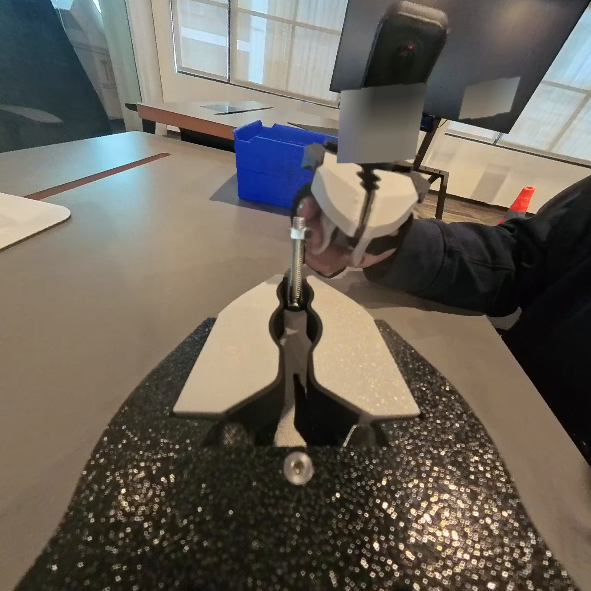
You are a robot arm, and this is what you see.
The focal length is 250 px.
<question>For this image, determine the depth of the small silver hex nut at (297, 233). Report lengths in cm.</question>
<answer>11.1cm</answer>
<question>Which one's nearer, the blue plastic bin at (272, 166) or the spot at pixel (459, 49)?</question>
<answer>The blue plastic bin at (272, 166)</answer>
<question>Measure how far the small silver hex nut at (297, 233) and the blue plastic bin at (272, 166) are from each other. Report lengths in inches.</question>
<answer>13.6in</answer>
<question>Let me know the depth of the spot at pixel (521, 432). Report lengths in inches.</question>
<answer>7.5in</answer>
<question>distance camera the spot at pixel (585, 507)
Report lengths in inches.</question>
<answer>6.2in</answer>
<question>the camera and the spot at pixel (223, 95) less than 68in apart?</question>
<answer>No</answer>
